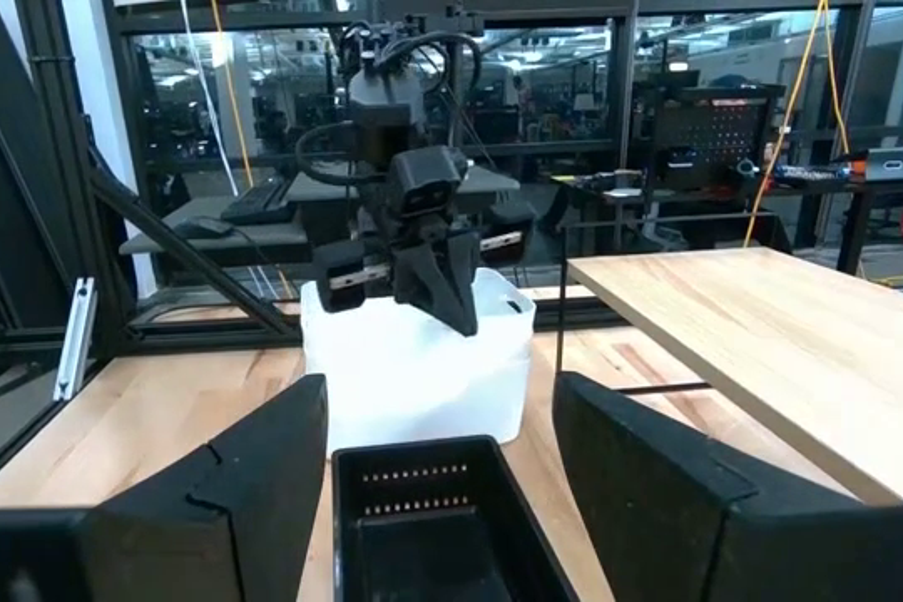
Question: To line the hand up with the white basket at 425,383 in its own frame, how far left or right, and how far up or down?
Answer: 1.4 centimetres to the right, then 16.6 centimetres down

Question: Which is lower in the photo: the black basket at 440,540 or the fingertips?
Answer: The black basket at 440,540

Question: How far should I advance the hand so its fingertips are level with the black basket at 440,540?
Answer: Approx. 18.7 centimetres

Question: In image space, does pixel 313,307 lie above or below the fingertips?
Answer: Above

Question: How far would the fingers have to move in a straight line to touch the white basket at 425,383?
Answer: Approx. 34.4 centimetres

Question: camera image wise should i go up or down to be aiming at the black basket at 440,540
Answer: Down

